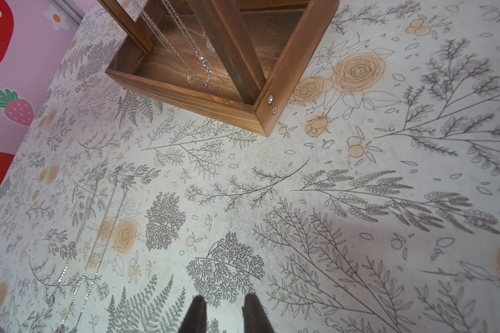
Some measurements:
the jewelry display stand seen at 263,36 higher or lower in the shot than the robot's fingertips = Higher.
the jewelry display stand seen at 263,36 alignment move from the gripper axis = Right by 4.6 centimeters, up by 12.3 centimeters.
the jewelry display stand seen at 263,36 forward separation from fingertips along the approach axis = 24.0 centimeters.
